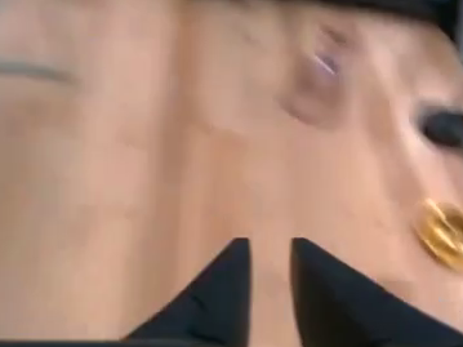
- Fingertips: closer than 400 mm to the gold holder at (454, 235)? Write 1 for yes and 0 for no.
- 1
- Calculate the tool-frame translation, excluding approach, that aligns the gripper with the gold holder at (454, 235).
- 180 mm to the right and 107 mm down
